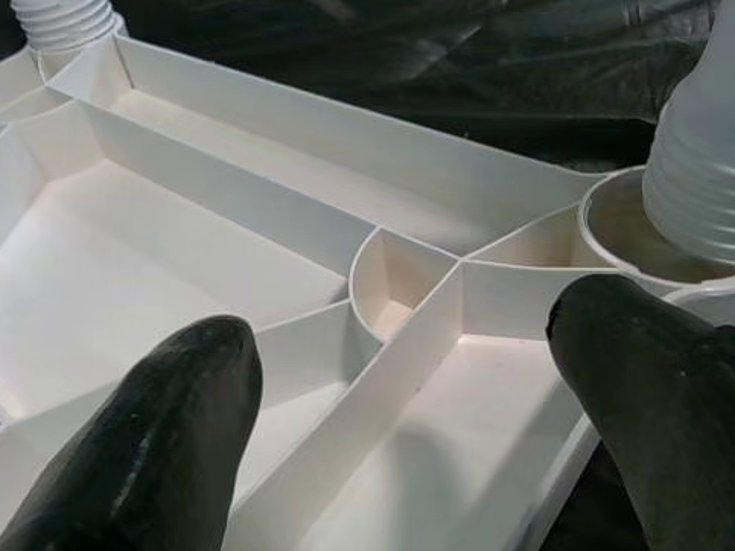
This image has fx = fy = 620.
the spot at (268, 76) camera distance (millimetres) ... 329
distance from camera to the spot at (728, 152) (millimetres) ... 140
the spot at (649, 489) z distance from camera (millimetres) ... 78
